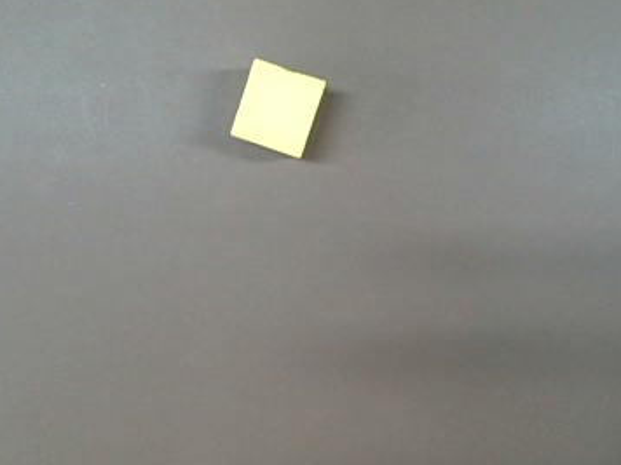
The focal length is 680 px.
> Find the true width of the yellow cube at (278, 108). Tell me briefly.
2.3 inches wide.
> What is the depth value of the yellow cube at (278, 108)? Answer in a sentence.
I'd estimate 20.9 inches.
